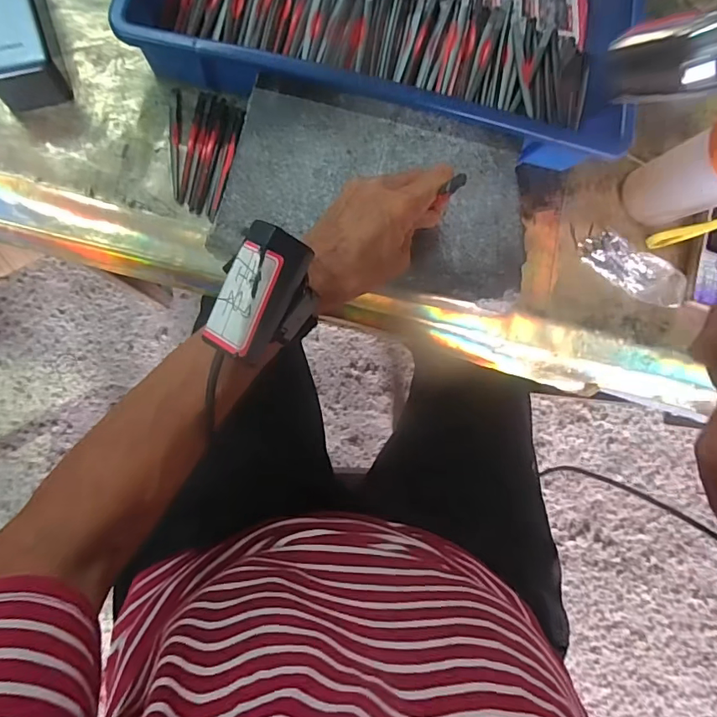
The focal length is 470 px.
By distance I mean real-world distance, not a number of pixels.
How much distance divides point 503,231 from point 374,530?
0.828ft

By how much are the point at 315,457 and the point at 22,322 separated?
26.86 inches

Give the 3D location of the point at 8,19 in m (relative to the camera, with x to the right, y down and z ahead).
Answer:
(-0.270, -0.262, 0.315)

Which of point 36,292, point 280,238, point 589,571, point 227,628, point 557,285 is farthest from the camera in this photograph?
point 589,571

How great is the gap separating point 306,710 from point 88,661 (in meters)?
0.093

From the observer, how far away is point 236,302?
0.767 ft

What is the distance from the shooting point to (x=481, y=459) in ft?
1.626

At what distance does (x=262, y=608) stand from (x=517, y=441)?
0.316m

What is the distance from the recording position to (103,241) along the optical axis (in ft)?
1.271

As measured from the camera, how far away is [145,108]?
14.98 inches

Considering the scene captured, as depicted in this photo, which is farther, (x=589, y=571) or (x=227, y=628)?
(x=589, y=571)

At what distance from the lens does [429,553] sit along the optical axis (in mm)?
365

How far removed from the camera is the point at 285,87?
35.1 cm

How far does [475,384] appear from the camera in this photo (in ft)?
1.640

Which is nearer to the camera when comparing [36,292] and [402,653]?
[402,653]

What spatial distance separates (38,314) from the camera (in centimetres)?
84.0

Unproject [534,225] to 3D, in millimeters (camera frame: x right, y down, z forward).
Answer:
(166, -130, 450)

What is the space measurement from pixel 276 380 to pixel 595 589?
88.7cm

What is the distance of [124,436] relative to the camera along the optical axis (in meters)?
0.253

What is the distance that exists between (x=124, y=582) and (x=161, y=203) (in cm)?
31.2

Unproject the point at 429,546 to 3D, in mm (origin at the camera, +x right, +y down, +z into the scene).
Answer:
(50, 134, 377)

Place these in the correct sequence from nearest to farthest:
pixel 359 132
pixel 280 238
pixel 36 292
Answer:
pixel 280 238 → pixel 359 132 → pixel 36 292

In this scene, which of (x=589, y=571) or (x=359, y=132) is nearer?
(x=359, y=132)
